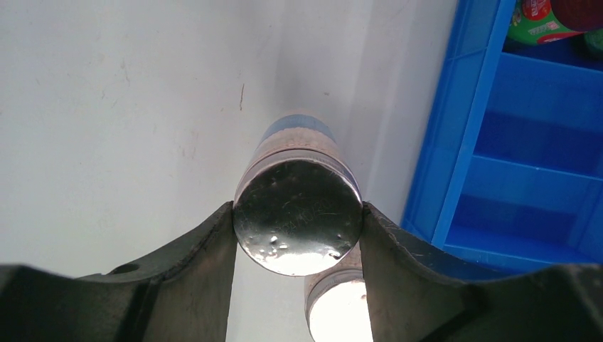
Q1. Give me the range from the camera to the spot at <281, 100>. Answer in cm. Round it. Number only.
A1. 30

Q2. Give me the depth of the spot at <1, 113>. Answer in cm. Round it. Number only.
A2. 30

Q3. i need the depth for the spot at <584, 157>
Answer in cm. Round it. Number only.
A3. 31

